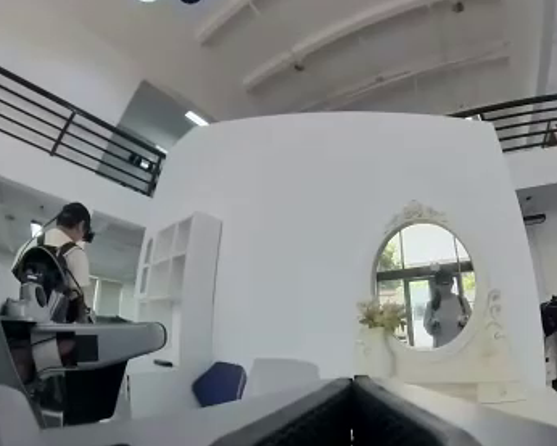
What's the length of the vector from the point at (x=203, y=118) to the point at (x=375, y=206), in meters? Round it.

Best guess: 4.66 m.

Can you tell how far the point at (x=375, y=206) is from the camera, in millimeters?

Close to 1120 mm.

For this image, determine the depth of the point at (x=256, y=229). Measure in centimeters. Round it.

The depth is 169 cm.

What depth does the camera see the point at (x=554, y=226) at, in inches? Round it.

75 in or so.

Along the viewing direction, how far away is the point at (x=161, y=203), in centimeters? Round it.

That's 320 cm.

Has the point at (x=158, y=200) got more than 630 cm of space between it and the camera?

nope

